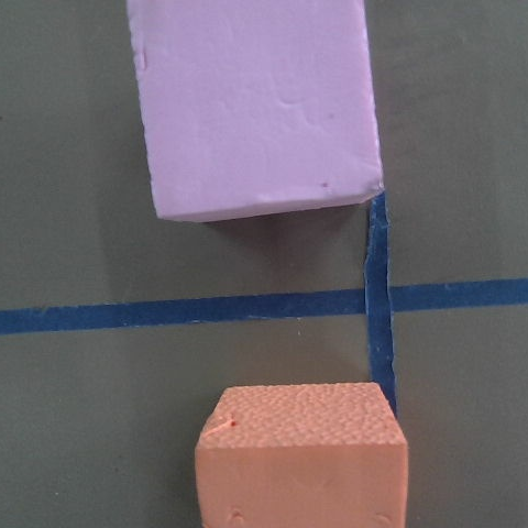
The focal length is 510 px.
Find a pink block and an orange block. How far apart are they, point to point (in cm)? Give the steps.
Pink block: at (256, 90), depth ≈ 13.6 cm
Orange block: at (290, 455), depth ≈ 14.1 cm
Gap across the image ≈ 10.0 cm
Depth gap = 14.1 - 13.6 = 0.5 cm
Distance = √(gap across the image² + depth gap²) = √(10.0² + 0.5²) = 10.0 cm
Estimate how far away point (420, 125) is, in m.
0.19
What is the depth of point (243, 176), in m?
0.14
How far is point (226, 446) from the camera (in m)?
0.14
